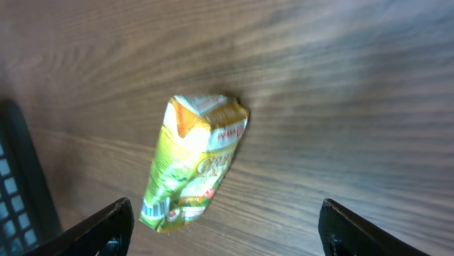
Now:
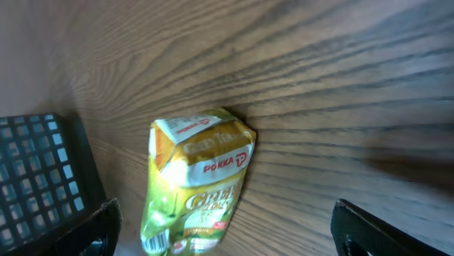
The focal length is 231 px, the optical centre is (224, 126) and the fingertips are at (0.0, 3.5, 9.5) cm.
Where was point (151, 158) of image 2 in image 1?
[164, 129]
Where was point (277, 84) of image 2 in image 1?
[270, 73]
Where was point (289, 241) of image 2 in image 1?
[270, 196]
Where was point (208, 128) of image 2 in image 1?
[219, 103]
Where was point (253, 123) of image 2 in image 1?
[246, 103]
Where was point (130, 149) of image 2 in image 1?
[97, 137]
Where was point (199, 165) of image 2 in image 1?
[215, 132]
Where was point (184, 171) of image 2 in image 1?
[205, 136]
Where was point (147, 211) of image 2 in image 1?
[157, 180]
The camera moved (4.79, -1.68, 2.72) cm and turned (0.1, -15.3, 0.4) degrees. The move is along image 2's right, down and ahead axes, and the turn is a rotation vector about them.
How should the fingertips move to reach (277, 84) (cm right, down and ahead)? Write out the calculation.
Match in image 1: (270, 73)
Lens distortion: small
With the camera's turn undone = (270, 73) rotated by (-0.1, 15.3, -0.4) degrees = (339, 68)
Parallax in x = 339 - 277 = 62 px
Pixels from centre = 339 - 224 = 115 px
Depth = (focal length * move right - pixels from centre * move ahead) / parallax = (231 * 4.79 - 115 * 2.72) / 62 = (1106.49 - 312.8) / 62 = 793.69 / 62 = 12.8 cm
Right of the camera = (x - centre x) * depth / focal length = (277 - 224) * 12.8 / 231 = 2.9 cm
Down from the camera = (y - centre y) * depth / focal length = (84 - 126) * 12.8 / 231 = -2.3 cm
From the fingertips = (right, down, depth) - fingertips = (2.9, -2.3, 12.8) - (0.0, 3.5, 9.5) = (2.9, -5.8, 3.3) cm
Between the fingers? no
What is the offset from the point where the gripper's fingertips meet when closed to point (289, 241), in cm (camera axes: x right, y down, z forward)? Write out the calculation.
Match in image 1: (270, 196)
Lens distortion: small
With the camera's turn undone = (270, 196) rotated by (-0.1, 15.3, -0.4) degrees = (340, 203)
Parallax in x = 340 - 289 = 51 px
Pixels from centre = 340 - 224 = 116 px
Depth = (focal length * move right - pixels from centre * move ahead) / parallax = (231 * 4.79 - 116 * 2.72) / 51 = (1106.49 - 315.52) / 51 = 790.97 / 51 = 15.5 cm
Right of the camera = (x - centre x) * depth / focal length = (289 - 224) * 15.5 / 231 = 4.4 cm
Down from the camera = (y - centre y) * depth / focal length = (241 - 126) * 15.5 / 231 = 7.7 cm
From the fingertips = (right, down, depth) - fingertips = (4.4, 7.7, 15.5) - (0.0, 3.5, 9.5) = (4.4, 4.2, 6.0) cm
Between the fingers? no
